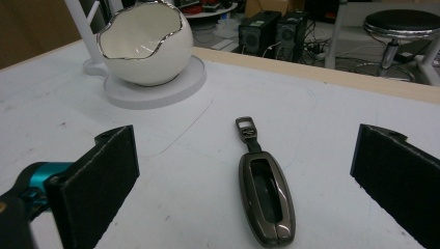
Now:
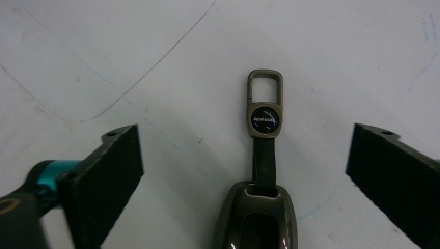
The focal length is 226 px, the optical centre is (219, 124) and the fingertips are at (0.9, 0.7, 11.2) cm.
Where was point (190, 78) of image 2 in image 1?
[207, 128]
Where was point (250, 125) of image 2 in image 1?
[242, 135]
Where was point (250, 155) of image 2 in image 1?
[246, 150]
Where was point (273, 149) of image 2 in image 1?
[256, 141]
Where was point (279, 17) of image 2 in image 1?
[243, 101]
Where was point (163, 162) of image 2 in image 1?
[201, 163]
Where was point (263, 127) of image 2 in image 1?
[248, 133]
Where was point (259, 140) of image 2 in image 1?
[248, 139]
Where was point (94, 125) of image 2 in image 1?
[161, 156]
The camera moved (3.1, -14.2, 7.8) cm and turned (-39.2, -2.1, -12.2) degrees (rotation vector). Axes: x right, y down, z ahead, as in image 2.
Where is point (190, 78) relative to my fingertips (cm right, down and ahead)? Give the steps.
Match in image 1: (207, 128)
Lens distortion: small
With the camera's turn undone = (207, 128) rotated by (39.2, 2.1, 12.2) degrees = (233, -55)
Shift in y = -55 - 78 = -133 px
Pixels from centre = -55 - 124 = -179 px
Depth = (focal length × move down - pixels from centre × move ahead) / shift = (226 × (-14.2) - (-179) × 7.8) / (-133) = (-3209.2 - (-1396.2)) / (-133) = -1813 / (-133) = 13.6 cm
Right of the camera = (x - centre x) × depth / focal length = (190 - 219) × 13.6 / 226 = -1.7 cm
Down from the camera = (y - centre y) × depth / focal length = (78 - 124) × 13.6 / 226 = -2.8 cm
From the fingertips = (right, down, depth) - fingertips = (-1.7, -2.8, 13.6) - (0.9, 0.7, 11.2) = (-2.6, -3.5, 2.4) cm
Would closing now pinch that exact spot? no
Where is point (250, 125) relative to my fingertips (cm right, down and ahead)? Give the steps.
Match in image 1: (242, 135)
Lens distortion: small
With the camera's turn undone = (242, 135) rotated by (39.2, 2.1, 12.2) degrees = (273, -34)
Shift in y = -34 - 125 = -159 px
Pixels from centre = -34 - 124 = -158 px
Depth = (focal length × move down - pixels from centre × move ahead) / shift = (226 × (-14.2) - (-158) × 7.8) / (-159) = (-3209.2 - (-1232.4)) / (-159) = -1976.8 / (-159) = 12.4 cm
Right of the camera = (x - centre x) × depth / focal length = (250 - 219) × 12.4 / 226 = 1.7 cm
Down from the camera = (y - centre y) × depth / focal length = (125 - 124) × 12.4 / 226 = 0.1 cm
From the fingertips = (right, down, depth) - fingertips = (1.7, 0.1, 12.4) - (0.9, 0.7, 11.2) = (0.8, -0.6, 1.2) cm
Would closing now pinch that exact spot? maybe
